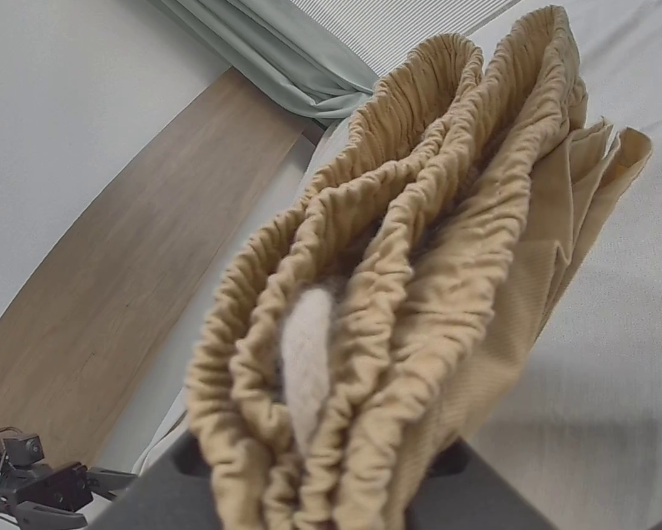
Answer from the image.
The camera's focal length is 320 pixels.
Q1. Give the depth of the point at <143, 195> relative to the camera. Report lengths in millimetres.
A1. 865

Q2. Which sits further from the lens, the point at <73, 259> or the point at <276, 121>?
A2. point at <276, 121>

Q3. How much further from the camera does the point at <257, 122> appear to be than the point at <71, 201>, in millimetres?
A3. 349

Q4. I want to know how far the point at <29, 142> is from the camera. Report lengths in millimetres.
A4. 694

